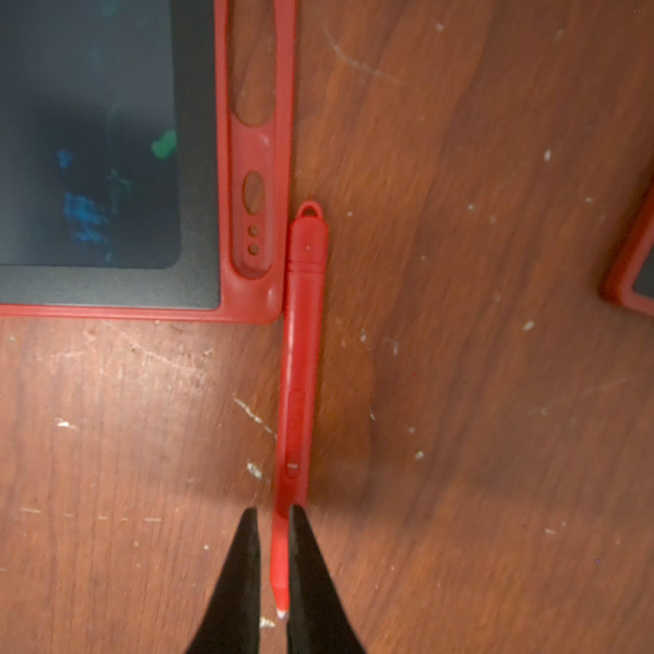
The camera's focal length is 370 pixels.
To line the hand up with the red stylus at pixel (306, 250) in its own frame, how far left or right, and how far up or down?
Right 0.5 cm, up 6.5 cm
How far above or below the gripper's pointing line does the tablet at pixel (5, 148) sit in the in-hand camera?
Up 8.4 cm
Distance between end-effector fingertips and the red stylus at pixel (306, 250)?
Around 6.7 cm
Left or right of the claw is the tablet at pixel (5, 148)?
Left
